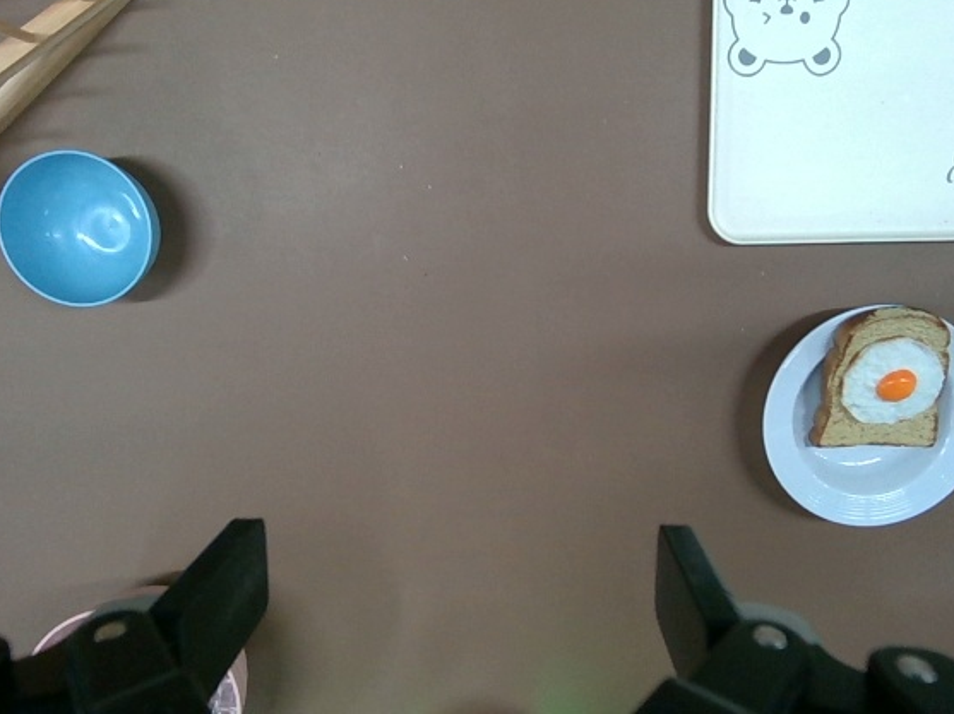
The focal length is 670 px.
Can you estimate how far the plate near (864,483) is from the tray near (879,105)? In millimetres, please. 365 millimetres
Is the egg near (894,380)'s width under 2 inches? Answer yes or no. no
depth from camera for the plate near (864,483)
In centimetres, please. 65.2 centimetres
